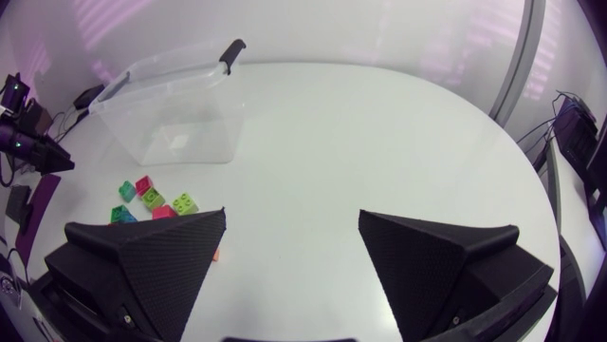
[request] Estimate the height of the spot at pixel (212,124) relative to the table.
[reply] 93 mm
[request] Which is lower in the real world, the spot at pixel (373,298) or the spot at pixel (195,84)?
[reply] The spot at pixel (373,298)
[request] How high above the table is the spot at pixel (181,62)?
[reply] 149 mm
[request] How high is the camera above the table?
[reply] 277 mm
